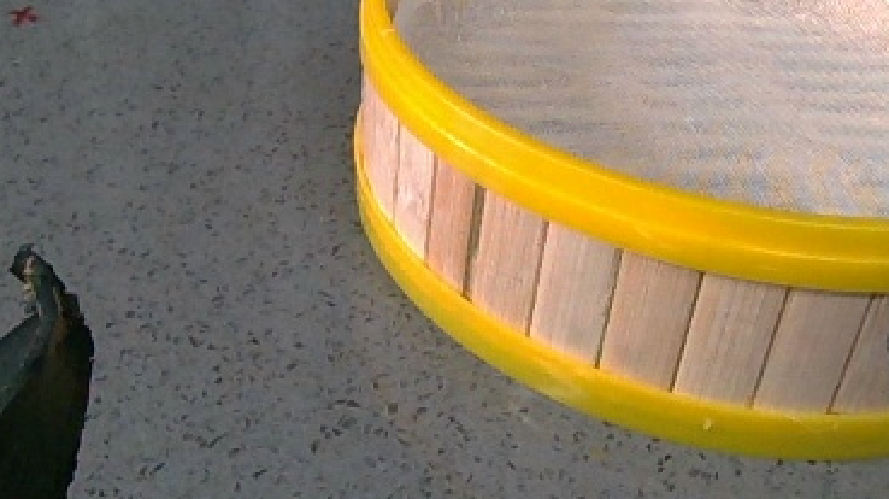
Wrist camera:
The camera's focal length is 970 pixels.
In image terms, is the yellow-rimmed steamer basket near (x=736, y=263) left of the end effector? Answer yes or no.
No.
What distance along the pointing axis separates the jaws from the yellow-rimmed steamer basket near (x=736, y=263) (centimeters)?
I'd say 8.0 centimeters.
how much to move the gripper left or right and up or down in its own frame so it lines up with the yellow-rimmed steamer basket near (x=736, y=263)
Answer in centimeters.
You'd move 6.1 centimeters to the right and 5.3 centimeters down.
